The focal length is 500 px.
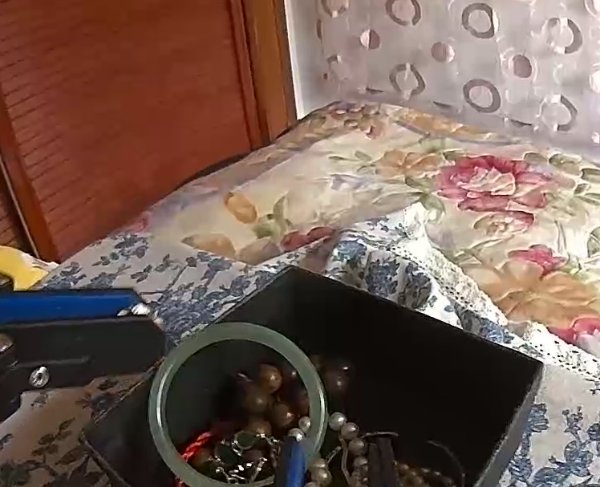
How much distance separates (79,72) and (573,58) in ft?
5.367

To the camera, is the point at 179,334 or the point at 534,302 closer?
the point at 179,334

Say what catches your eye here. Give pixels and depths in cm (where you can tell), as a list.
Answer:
- wooden headboard [58, 32]: 81.7 cm
- black box [443, 353]: 18.5 cm
- pale green bangle [179, 386]

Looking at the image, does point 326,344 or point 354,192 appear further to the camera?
point 354,192

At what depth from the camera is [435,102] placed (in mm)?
1993

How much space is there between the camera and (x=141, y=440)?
0.601 ft

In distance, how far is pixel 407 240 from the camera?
0.818 m

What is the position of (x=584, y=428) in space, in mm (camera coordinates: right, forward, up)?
(131, 189, -81)

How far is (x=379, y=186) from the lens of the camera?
1058mm

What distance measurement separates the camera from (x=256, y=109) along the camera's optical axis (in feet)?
4.466

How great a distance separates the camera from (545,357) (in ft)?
1.724

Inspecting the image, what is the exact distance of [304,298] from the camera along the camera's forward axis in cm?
22.8

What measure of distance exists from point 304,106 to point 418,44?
0.668 meters

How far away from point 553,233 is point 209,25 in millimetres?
922

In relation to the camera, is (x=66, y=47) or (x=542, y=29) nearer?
(x=66, y=47)

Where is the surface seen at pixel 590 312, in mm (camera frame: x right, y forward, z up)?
(422, 627, -86)

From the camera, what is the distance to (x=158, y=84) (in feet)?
3.496

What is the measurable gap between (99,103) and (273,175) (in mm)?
406
